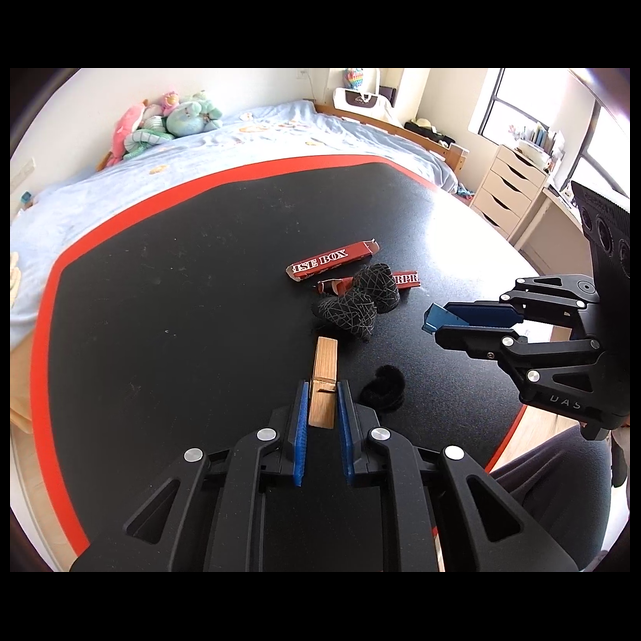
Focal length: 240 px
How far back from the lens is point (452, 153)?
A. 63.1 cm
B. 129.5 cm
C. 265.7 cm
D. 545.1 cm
A
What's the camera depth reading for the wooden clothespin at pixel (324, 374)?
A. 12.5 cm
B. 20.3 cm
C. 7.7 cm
A
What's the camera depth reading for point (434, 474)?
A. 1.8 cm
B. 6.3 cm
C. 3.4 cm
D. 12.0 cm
B
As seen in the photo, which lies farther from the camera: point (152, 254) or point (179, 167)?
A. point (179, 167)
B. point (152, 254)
A
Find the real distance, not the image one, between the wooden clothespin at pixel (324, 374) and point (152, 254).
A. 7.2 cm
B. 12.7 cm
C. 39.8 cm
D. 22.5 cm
D
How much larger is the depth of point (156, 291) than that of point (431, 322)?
2.9 cm.
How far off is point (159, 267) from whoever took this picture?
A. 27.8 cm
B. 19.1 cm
B
